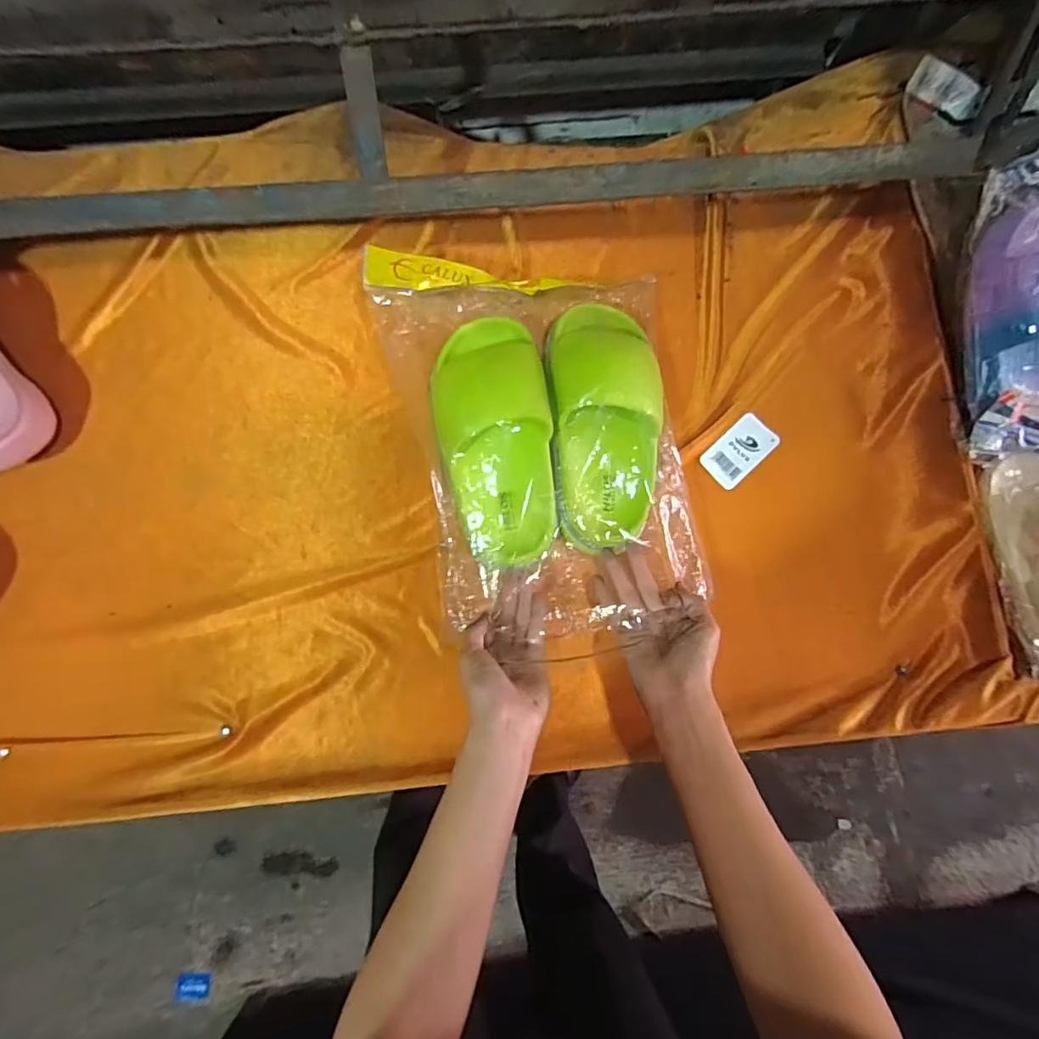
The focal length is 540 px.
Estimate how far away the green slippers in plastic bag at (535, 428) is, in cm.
49.2
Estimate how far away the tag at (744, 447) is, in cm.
55.2
